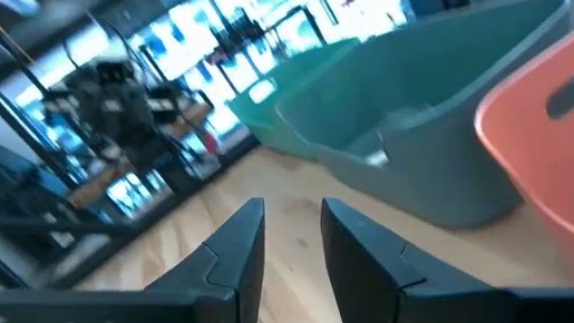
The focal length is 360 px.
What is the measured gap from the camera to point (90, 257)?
685 millimetres

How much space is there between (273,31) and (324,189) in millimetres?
3768

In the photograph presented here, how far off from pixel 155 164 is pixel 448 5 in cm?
334.6

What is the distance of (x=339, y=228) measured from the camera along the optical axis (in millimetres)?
90

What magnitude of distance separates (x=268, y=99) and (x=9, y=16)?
3351 millimetres

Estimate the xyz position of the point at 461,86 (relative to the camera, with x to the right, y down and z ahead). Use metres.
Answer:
(0.198, -0.085, 0.421)

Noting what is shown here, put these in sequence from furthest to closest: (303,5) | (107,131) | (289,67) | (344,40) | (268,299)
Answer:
(303,5)
(289,67)
(344,40)
(107,131)
(268,299)

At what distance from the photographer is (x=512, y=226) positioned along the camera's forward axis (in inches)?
11.14

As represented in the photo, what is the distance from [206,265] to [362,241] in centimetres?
3.4

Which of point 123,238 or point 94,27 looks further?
point 94,27

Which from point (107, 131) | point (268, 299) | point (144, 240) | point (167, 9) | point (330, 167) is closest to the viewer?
point (268, 299)

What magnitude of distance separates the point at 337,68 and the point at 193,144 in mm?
380

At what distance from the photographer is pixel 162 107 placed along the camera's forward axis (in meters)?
0.552

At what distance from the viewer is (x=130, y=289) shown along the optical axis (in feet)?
1.756

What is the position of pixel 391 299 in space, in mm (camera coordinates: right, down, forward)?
(19, 25, 67)

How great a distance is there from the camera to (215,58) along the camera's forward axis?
12.355 feet

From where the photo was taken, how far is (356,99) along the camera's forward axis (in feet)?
1.657

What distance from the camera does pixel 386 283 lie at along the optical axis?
69 millimetres

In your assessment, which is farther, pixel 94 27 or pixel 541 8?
pixel 94 27

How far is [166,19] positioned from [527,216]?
12.564ft

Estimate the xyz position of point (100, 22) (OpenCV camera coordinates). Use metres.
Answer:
(-1.772, -1.321, 3.336)

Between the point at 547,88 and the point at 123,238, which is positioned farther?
the point at 123,238

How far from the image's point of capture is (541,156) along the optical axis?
22.5cm
